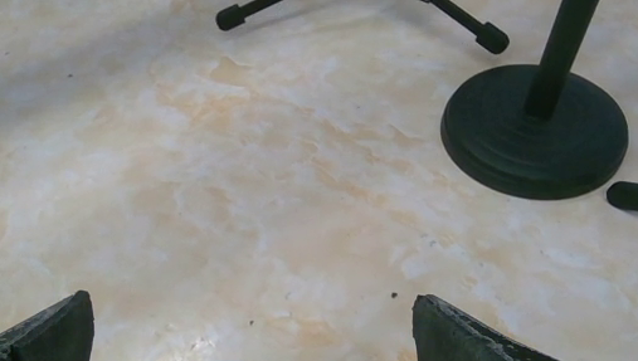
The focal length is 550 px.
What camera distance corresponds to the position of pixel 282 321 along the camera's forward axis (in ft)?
0.941

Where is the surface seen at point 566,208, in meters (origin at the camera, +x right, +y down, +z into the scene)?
(0.143, 0.017, 0.331)

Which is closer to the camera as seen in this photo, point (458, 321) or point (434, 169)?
point (458, 321)

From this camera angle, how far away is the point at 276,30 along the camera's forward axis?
0.461 metres

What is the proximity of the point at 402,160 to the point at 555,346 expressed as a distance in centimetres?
14.4

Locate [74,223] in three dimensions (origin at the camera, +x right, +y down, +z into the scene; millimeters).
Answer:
(-157, 27, 335)

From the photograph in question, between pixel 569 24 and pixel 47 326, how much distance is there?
0.293m

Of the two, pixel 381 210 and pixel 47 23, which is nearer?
pixel 381 210

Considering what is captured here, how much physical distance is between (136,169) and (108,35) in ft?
0.554

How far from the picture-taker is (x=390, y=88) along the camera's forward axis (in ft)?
1.335

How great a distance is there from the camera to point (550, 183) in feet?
1.084

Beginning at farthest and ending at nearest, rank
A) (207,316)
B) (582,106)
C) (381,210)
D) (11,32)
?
(11,32), (582,106), (381,210), (207,316)

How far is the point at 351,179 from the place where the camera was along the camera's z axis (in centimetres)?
35.1

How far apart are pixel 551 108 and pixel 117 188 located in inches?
10.96

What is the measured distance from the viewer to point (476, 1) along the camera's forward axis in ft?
1.555

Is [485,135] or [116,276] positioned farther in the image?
[485,135]

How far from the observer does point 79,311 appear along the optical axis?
12.8cm

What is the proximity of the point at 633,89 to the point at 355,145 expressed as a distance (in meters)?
0.194

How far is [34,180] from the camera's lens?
1.185 ft

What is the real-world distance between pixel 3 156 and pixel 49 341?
1.061ft

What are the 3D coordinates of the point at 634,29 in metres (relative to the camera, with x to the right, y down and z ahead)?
(0.234, -0.111, 0.440)

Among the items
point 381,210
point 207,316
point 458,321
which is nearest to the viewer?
point 458,321

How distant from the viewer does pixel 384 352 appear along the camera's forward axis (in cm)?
27.4
